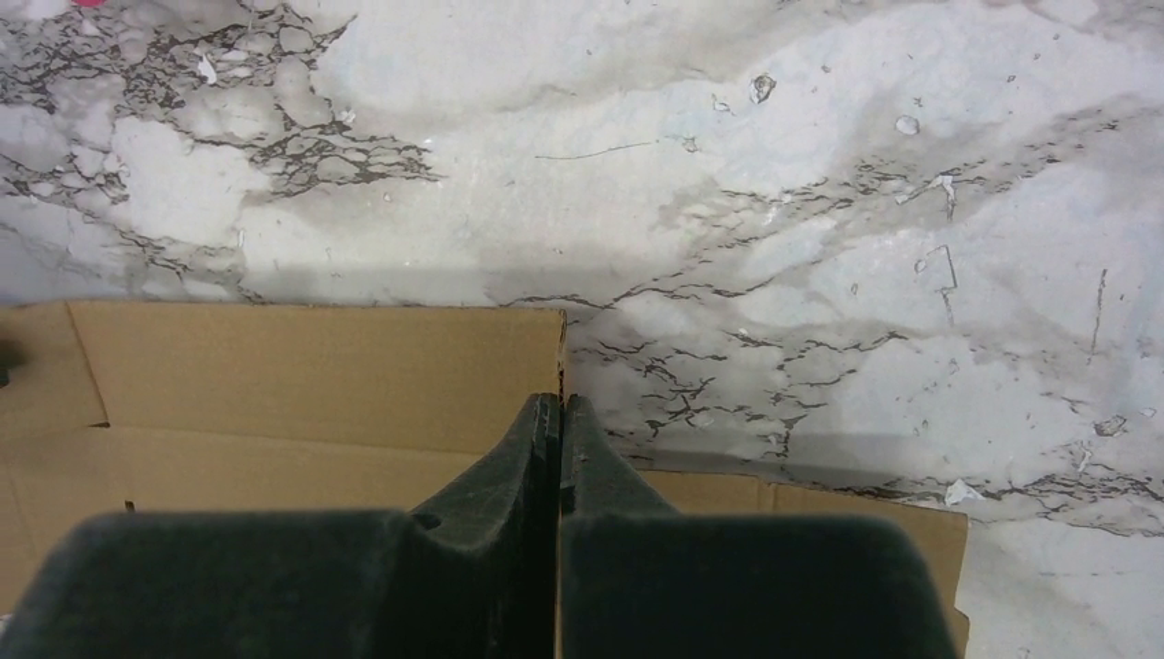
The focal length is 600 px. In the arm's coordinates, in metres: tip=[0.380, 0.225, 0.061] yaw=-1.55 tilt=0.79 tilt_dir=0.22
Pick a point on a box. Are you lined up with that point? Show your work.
Box: at (183, 405)
Spot straight below the gripper: (597, 377)
Gap right in the picture ≈ -0.136 m
Gap up in the picture ≈ -0.009 m
Picture right, in the arm's axes = (cos(yaw), sin(yaw)) = (cos(-1.55), sin(-1.55)) = (0.021, -1.000)
Picture up, in the arm's axes = (-sin(yaw), cos(yaw)) = (1.000, 0.021)
Move = gap right × picture right + gap up × picture up = -0.136 × (0.021, -1.000) + (-0.009) × (1.000, 0.021) = (-0.012, 0.136) m
New position = tip + move = (0.380, 0.225) + (-0.012, 0.136) = (0.368, 0.361) m
Length of the move = √((-0.012)² + 0.136²) = 0.137 m
Lined up (within 0.02 m)? 0.137 ≥ 0.02, so no
